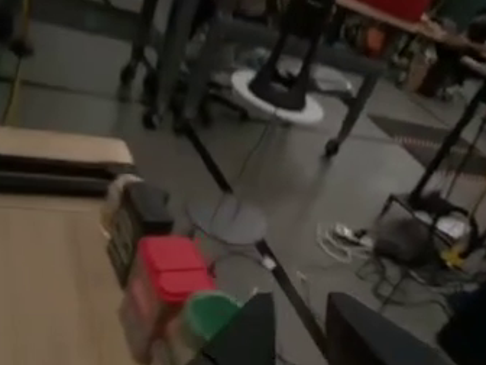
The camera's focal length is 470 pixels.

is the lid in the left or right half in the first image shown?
left

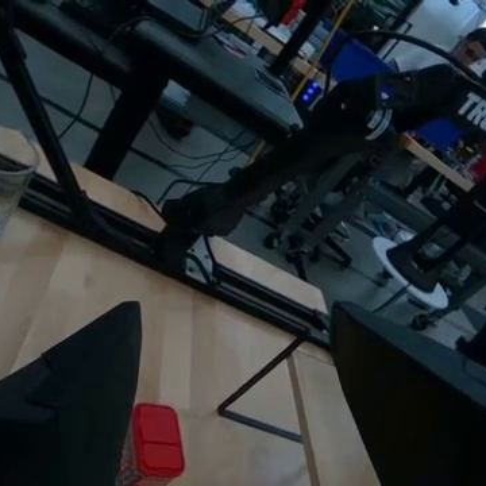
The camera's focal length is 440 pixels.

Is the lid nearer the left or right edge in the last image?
left

